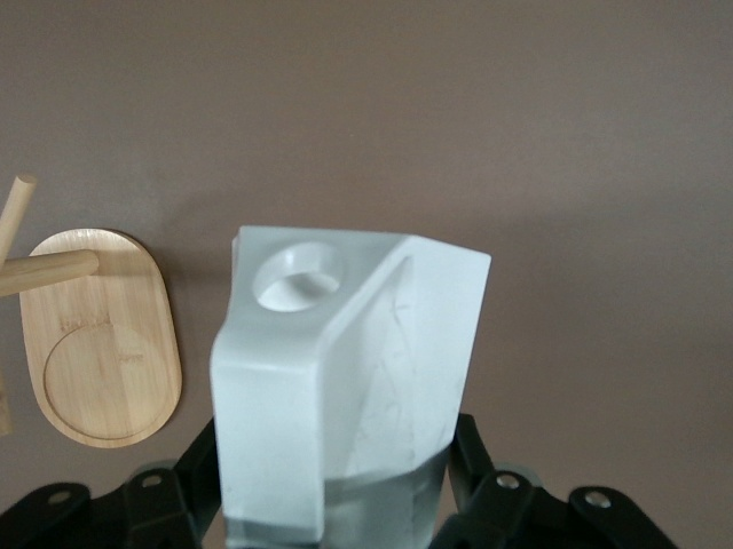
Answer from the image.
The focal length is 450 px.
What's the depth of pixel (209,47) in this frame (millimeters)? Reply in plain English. From where the picture was taken, pixel (209,47) is about 407 mm away.
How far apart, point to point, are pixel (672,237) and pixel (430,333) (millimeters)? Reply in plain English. In the real scene, pixel (672,237) and pixel (430,333) are separated by 481 mm, point to point.
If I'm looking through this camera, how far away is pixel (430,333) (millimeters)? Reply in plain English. The estimated depth of pixel (430,333) from the camera is 122 mm.
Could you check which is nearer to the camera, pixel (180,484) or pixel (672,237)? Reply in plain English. Comparing pixel (180,484) and pixel (672,237), the smaller distance from the camera belongs to pixel (180,484).
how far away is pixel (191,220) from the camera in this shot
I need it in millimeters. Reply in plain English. From where the picture was taken, pixel (191,220) is about 427 mm away.
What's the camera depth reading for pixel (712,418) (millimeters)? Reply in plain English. In camera coordinates, pixel (712,418) has a depth of 518 mm.
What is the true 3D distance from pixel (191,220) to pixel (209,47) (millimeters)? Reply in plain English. The Euclidean distance from pixel (191,220) to pixel (209,47) measures 161 mm.
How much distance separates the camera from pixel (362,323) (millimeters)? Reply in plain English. Pixel (362,323) lies at roughly 101 mm from the camera.
